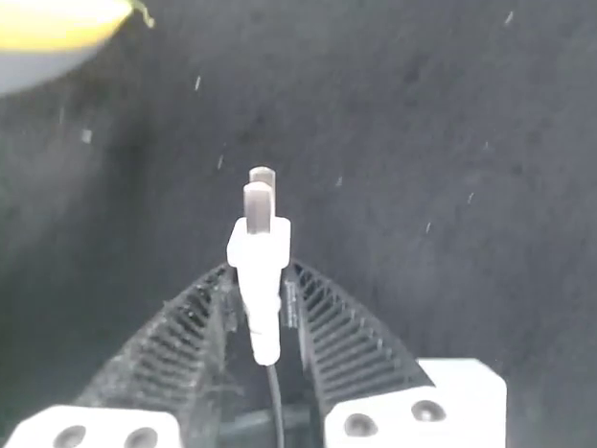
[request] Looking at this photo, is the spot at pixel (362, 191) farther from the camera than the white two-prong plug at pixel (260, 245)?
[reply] yes
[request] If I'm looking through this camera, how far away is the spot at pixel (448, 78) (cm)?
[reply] It's about 15.6cm away.
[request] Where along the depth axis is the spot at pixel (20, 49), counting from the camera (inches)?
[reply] Its depth is about 2.7in.
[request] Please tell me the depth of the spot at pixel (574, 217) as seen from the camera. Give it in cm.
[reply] It's about 16.4cm away.
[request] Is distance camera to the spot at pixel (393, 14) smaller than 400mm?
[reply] yes
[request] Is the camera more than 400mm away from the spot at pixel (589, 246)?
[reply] no
